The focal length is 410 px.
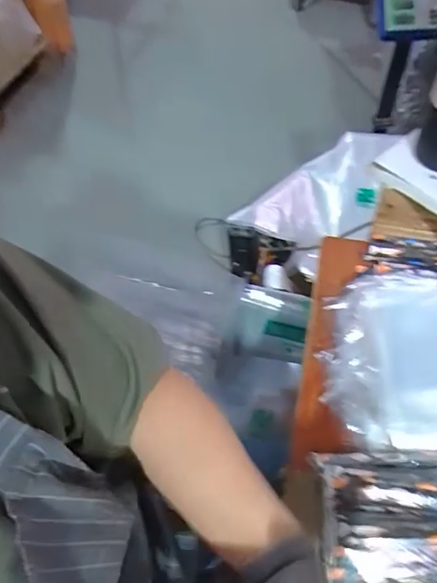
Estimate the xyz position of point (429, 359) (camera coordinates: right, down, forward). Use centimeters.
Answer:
(25.5, 8.3, 45.6)

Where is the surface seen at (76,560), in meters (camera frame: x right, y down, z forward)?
(-0.073, 0.142, 0.209)

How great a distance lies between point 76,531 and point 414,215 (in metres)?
0.58

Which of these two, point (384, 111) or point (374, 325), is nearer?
point (374, 325)

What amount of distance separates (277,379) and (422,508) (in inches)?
23.75

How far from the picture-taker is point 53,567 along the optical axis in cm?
19.8

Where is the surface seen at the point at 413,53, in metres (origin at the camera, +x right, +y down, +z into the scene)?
(0.672, -0.777, 1.470)

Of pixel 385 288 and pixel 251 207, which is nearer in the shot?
pixel 385 288

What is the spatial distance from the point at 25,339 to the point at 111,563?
134 millimetres

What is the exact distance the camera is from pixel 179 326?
0.84 m

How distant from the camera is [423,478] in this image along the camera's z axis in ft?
1.28

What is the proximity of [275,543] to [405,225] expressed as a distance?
503 mm

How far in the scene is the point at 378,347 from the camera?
48.0 centimetres

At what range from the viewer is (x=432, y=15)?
126.1 cm

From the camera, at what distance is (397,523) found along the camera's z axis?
362 mm

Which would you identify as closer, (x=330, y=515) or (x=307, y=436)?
(x=330, y=515)

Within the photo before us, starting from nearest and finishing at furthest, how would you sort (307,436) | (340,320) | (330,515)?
(330,515), (307,436), (340,320)

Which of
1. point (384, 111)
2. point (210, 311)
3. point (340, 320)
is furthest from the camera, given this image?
point (384, 111)

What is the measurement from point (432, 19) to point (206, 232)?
882mm

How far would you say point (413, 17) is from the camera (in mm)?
1243

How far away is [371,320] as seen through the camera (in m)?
0.49

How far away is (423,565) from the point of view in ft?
1.12

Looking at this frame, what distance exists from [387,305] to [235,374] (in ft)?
1.60
